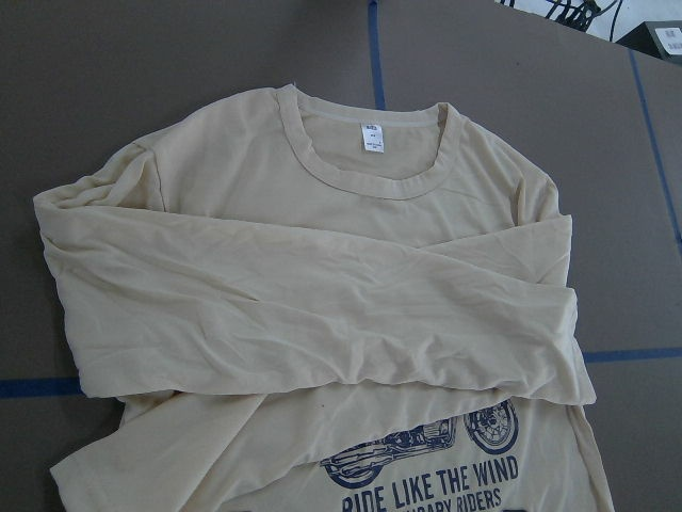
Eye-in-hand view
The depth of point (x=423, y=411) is 374 mm.
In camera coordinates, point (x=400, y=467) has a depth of 357 mm.
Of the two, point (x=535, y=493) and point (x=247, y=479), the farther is point (x=535, y=493).
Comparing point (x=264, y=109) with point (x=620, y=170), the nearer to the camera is point (x=264, y=109).
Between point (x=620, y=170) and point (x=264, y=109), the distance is 430 mm.
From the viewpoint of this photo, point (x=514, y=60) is 551 mm away.
